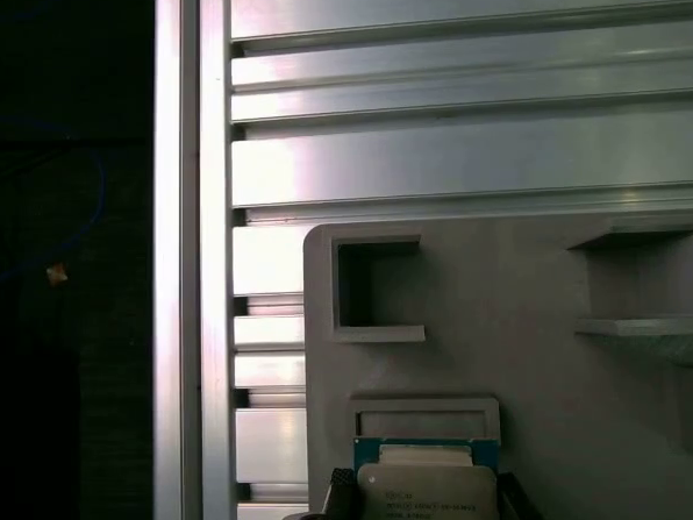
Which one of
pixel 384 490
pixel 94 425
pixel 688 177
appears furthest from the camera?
pixel 94 425

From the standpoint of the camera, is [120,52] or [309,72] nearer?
[309,72]

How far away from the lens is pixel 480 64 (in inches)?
7.61

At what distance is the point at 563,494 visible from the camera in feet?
0.496

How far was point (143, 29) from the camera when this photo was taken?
1.230 m

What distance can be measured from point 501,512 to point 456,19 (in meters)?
0.187

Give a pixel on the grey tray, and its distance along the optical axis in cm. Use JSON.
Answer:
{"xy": [537, 368], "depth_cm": 15.3}

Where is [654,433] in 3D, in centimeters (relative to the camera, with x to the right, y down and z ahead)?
(10.3, 5.8, 15.0)

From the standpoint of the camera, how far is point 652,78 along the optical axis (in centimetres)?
19.2

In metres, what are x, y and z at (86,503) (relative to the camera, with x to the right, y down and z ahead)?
(-0.640, 0.598, 1.121)

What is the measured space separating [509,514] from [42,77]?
1506 millimetres

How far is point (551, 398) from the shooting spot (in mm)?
152

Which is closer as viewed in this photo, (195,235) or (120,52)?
(195,235)

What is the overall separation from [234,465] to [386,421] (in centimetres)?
8.1

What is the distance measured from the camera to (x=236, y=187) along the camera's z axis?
19.7cm

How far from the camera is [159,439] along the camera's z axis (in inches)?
7.63

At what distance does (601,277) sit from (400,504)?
3.89 inches

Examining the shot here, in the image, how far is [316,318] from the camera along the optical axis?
0.157 m
